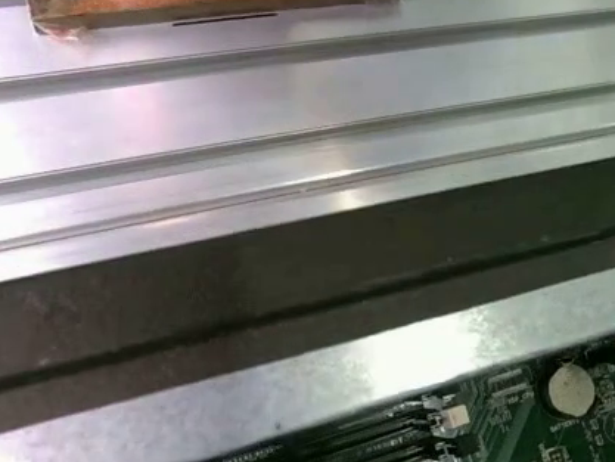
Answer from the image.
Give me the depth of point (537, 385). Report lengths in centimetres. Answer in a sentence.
The estimated depth of point (537, 385) from the camera is 21.6 cm.
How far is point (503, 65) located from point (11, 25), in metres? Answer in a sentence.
The vector from point (503, 65) to point (11, 25) has a length of 0.209 m.
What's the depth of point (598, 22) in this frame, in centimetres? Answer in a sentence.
From the viewpoint of this photo, point (598, 22) is 29.3 cm away.
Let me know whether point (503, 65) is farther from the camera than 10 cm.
Yes.
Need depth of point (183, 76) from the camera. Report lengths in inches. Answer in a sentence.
Point (183, 76) is at a depth of 9.5 in.
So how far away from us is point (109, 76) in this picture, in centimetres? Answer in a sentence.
The depth of point (109, 76) is 23.5 cm.
